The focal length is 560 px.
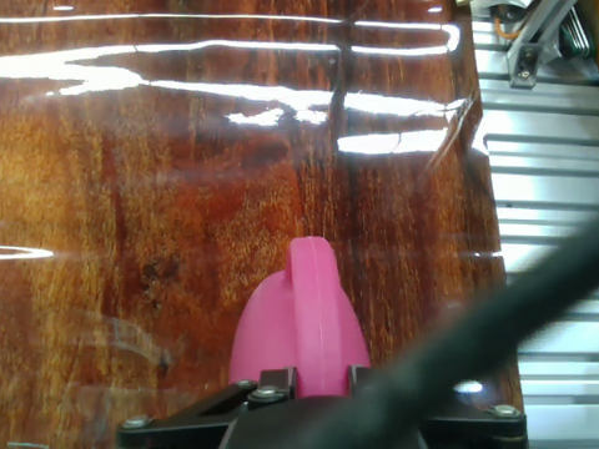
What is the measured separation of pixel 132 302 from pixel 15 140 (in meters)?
0.204

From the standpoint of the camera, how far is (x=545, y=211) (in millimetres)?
594

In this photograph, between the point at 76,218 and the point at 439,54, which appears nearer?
the point at 76,218

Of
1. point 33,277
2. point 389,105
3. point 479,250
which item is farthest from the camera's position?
point 389,105

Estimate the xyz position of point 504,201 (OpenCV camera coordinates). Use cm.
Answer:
(22.0, -2.5, 59.4)

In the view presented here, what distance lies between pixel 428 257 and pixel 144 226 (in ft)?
0.929

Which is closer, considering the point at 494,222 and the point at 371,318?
the point at 371,318

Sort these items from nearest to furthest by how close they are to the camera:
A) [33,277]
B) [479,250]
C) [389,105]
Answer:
[33,277]
[479,250]
[389,105]

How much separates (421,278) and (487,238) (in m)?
0.086

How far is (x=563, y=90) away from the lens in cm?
64.6

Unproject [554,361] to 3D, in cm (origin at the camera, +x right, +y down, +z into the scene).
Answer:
(25.0, 13.4, 54.3)

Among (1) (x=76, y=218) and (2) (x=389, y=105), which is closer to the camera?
(1) (x=76, y=218)

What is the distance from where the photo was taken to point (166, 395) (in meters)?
0.508

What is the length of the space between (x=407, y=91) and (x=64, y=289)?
16.02 inches

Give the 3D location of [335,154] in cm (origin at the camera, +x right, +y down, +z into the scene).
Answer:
(3.8, -7.5, 59.5)

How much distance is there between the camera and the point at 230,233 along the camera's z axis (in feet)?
1.833

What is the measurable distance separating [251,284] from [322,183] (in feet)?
0.421

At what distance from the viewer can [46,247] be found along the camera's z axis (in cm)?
54.3

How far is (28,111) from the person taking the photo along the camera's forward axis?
0.586 m

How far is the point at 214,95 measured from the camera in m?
0.607

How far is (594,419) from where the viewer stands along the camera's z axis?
1.733 ft

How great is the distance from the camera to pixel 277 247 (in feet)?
1.831

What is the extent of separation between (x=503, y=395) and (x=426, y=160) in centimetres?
25.0
